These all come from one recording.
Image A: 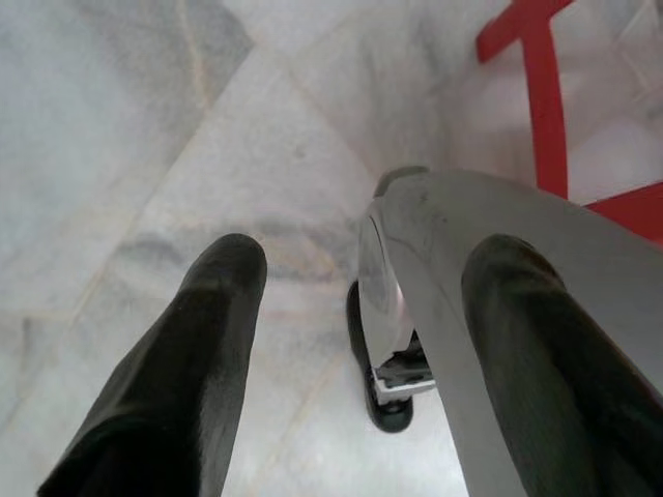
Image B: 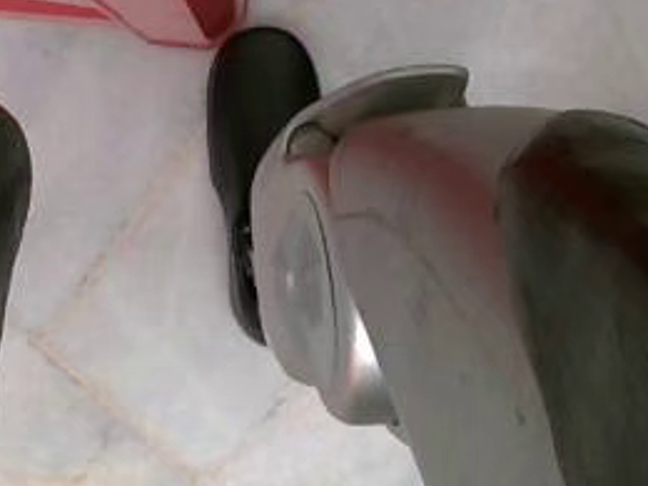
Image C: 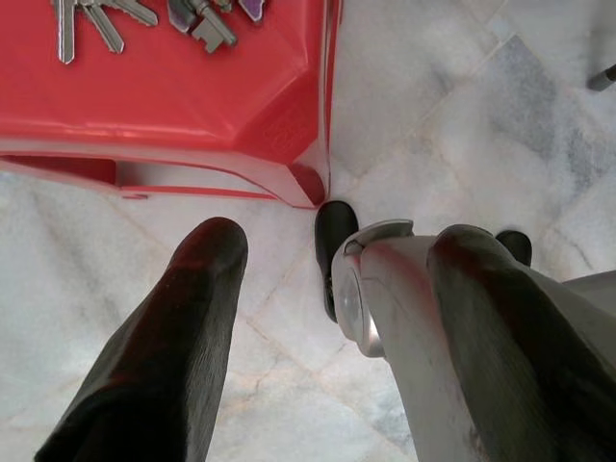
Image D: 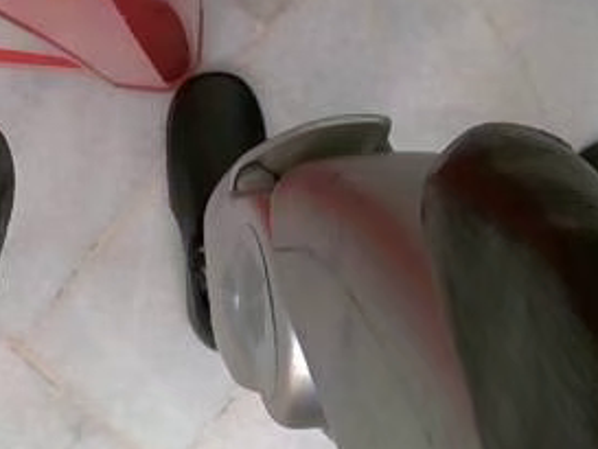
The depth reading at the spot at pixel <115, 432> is 649 mm.
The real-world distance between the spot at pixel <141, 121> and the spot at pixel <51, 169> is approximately 71 mm.
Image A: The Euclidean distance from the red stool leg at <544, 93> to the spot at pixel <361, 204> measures 241 mm.
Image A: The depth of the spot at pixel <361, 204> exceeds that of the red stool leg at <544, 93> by 119 mm.
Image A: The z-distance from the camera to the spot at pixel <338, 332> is 554 mm.
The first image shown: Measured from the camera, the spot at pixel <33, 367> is 551 mm away.
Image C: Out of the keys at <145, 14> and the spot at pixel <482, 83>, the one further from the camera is the spot at pixel <482, 83>.
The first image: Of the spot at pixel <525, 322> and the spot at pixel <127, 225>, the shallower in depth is the spot at pixel <525, 322>.
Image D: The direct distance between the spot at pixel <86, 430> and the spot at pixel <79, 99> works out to 238 mm.
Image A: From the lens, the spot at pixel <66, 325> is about 551 mm away.
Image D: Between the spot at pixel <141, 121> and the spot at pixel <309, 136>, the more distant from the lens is the spot at pixel <141, 121>.
